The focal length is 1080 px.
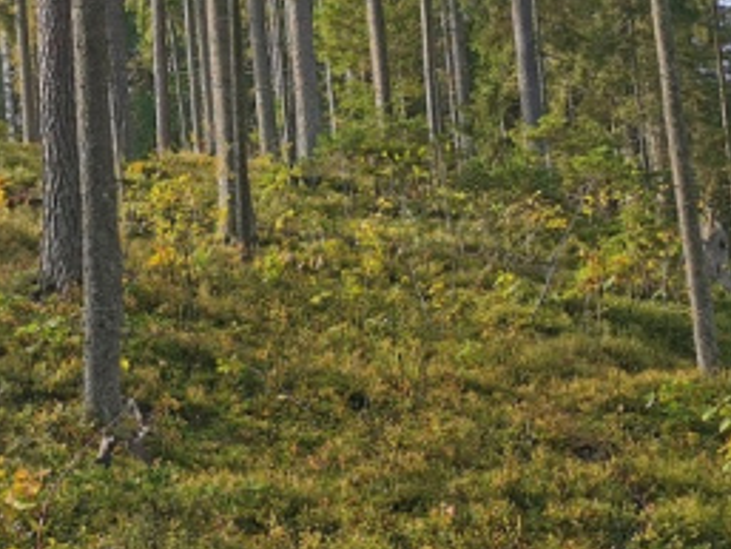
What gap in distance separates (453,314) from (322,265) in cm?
178

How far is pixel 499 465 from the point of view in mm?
9412

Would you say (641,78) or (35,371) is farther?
(641,78)

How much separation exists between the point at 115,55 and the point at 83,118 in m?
10.8

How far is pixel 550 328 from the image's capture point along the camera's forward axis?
43.2 ft

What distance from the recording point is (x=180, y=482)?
805cm

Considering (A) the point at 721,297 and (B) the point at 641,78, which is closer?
(A) the point at 721,297

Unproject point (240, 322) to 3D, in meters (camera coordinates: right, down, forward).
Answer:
(-1.38, 0.51, 11.59)

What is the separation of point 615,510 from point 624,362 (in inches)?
161

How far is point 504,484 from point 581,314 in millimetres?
5186

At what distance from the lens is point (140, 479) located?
26.3 feet

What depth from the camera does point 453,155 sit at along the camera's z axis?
18188 millimetres

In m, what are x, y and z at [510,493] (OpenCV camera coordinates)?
(1.06, 1.68, 8.89)

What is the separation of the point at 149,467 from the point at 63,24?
4.76m

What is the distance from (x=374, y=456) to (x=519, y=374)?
2755 mm

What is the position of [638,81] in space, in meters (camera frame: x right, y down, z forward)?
(5.27, -3.90, 22.66)

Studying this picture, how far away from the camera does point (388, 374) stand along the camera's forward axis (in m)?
10.9

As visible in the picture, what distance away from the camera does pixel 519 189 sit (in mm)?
16782

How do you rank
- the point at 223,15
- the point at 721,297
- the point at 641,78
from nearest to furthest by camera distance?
the point at 223,15 < the point at 721,297 < the point at 641,78

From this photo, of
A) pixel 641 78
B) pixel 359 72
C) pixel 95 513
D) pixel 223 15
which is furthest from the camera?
pixel 359 72

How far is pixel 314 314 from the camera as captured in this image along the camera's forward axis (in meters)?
12.3

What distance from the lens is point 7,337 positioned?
32.8ft

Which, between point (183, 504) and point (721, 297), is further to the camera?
point (721, 297)
